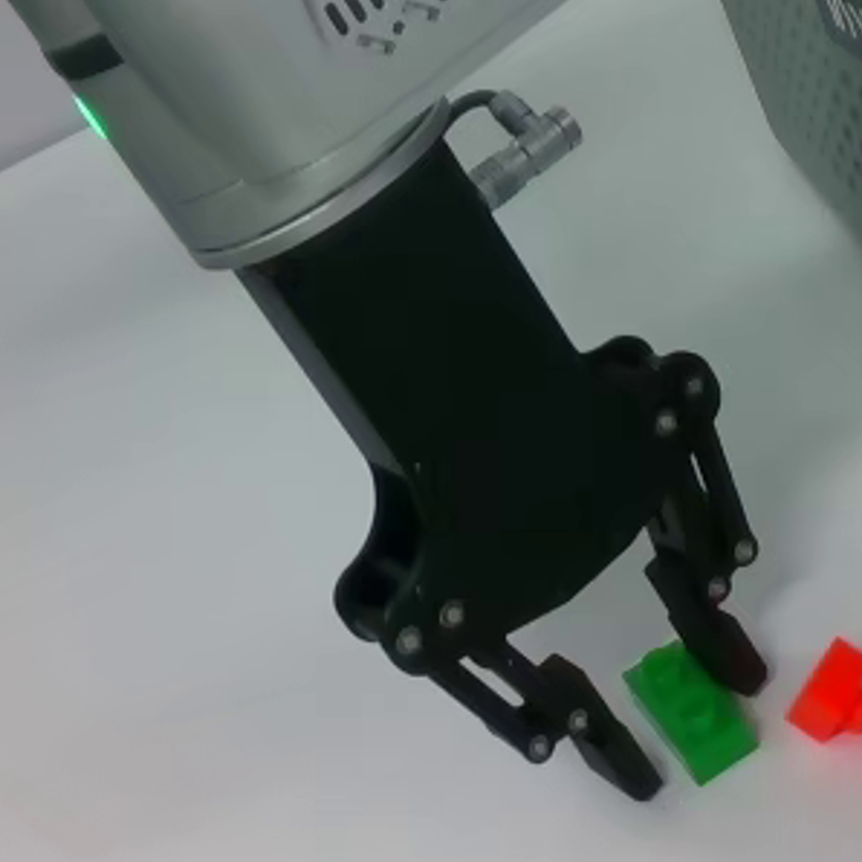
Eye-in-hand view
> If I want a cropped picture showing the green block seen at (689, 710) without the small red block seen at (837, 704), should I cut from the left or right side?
right
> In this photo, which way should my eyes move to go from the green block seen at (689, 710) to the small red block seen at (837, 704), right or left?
right
